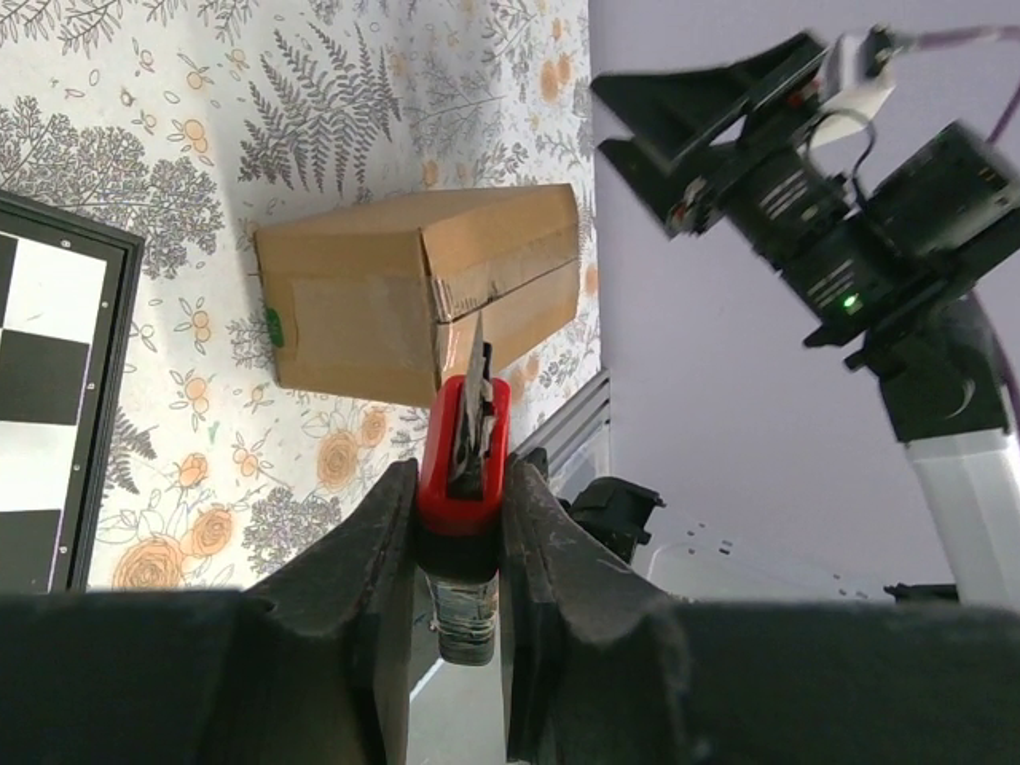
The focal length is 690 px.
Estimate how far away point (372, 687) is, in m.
0.08
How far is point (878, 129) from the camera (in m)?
0.67
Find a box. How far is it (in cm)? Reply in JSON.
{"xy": [419, 295], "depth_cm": 33.6}
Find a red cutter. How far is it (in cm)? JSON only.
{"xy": [462, 440], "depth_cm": 12.3}
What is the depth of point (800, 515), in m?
0.85
